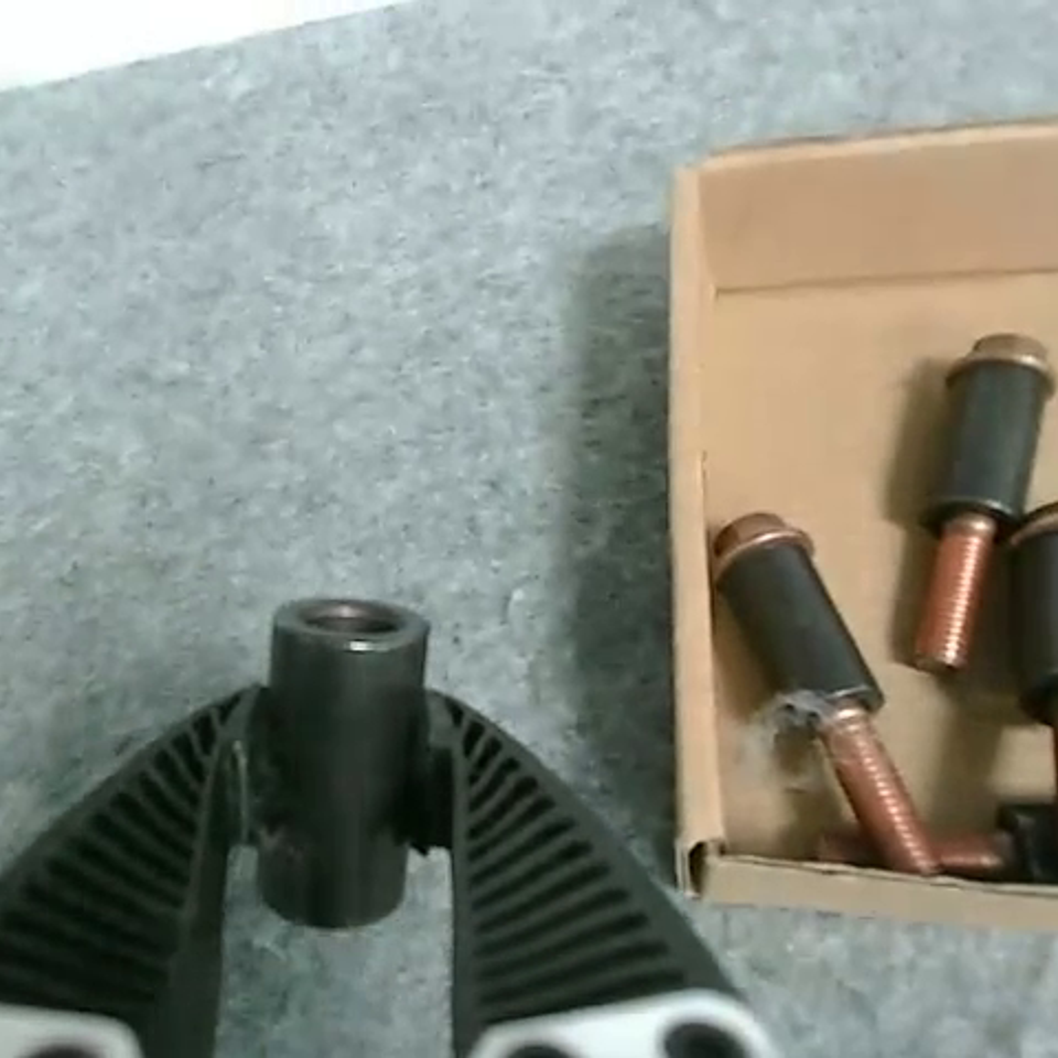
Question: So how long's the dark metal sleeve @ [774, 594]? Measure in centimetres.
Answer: Around 3.3 cm

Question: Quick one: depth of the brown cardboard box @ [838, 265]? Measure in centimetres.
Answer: Around 23.7 cm

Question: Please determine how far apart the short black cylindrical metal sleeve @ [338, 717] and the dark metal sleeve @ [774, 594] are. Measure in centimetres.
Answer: Around 10.6 cm

